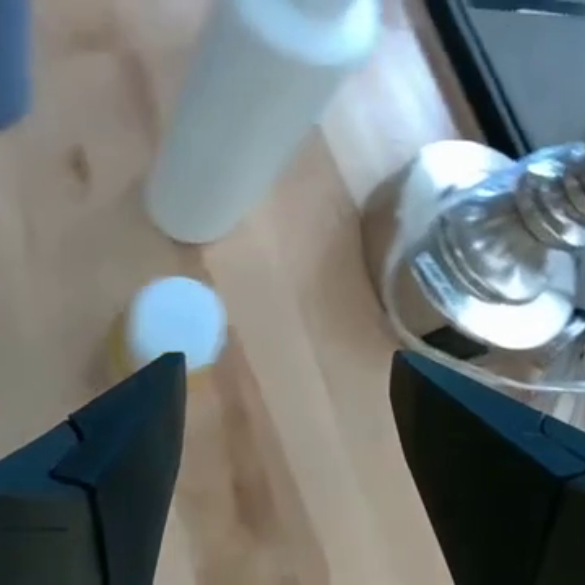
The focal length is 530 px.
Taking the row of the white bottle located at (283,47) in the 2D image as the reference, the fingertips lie below it.
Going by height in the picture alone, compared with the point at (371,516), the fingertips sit higher.
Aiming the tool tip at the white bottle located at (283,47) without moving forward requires 2 mm left and 67 mm up.
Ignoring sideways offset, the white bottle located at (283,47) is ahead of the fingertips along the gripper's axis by 63 mm.
